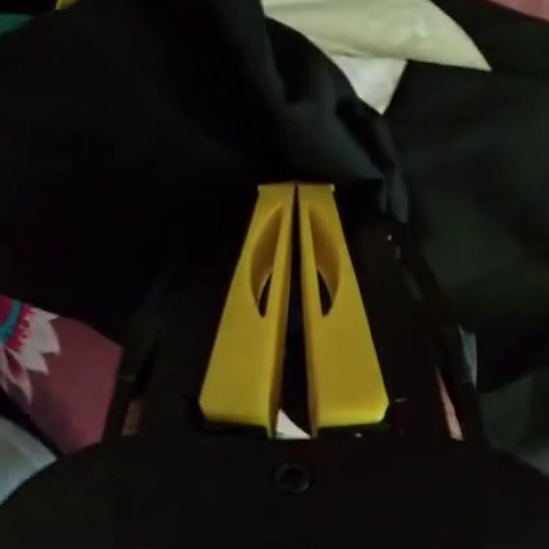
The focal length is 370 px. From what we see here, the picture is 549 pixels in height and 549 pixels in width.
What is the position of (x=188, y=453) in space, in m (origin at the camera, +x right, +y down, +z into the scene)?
(-0.013, 0.028, 0.055)

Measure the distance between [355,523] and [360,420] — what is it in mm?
21

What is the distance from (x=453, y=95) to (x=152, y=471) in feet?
0.655

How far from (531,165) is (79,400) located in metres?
0.362

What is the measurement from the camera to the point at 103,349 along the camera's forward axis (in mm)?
284

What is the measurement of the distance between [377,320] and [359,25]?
187mm

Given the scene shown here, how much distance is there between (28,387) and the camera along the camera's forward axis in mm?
307

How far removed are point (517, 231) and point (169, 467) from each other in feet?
0.625

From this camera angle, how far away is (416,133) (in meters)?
0.168

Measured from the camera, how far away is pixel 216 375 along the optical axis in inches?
2.80

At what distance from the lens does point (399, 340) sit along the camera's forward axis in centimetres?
7.5

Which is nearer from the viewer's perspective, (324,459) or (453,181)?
(324,459)

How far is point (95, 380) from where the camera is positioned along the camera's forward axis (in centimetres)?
28.5

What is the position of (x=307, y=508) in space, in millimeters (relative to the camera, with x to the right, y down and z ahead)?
(4, 34, 49)

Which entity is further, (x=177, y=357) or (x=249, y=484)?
(x=177, y=357)

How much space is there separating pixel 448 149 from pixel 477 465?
0.157 meters

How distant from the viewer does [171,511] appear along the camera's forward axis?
0.049 meters

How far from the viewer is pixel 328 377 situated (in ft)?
0.231

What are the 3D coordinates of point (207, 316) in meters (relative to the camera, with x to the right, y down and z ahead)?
(-0.014, 0.009, 0.081)

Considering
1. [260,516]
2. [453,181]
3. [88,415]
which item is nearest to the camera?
[260,516]

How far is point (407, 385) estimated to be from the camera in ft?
0.223

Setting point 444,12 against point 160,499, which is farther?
point 444,12

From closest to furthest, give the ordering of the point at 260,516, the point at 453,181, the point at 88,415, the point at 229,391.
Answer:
the point at 260,516
the point at 229,391
the point at 453,181
the point at 88,415
